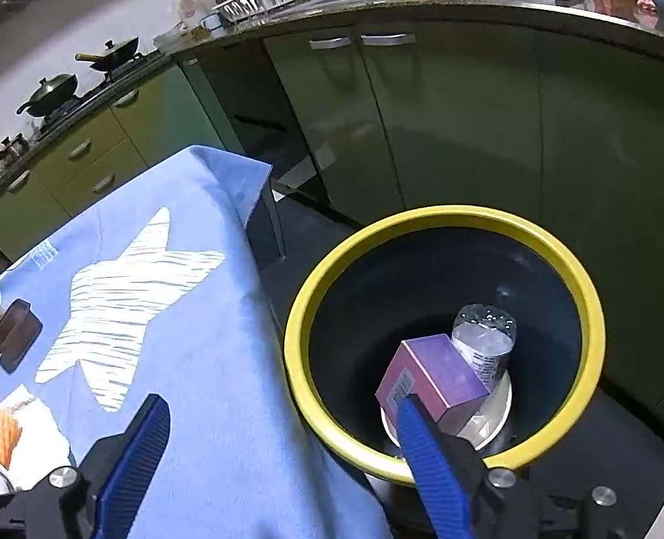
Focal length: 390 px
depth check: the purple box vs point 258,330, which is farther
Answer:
The purple box
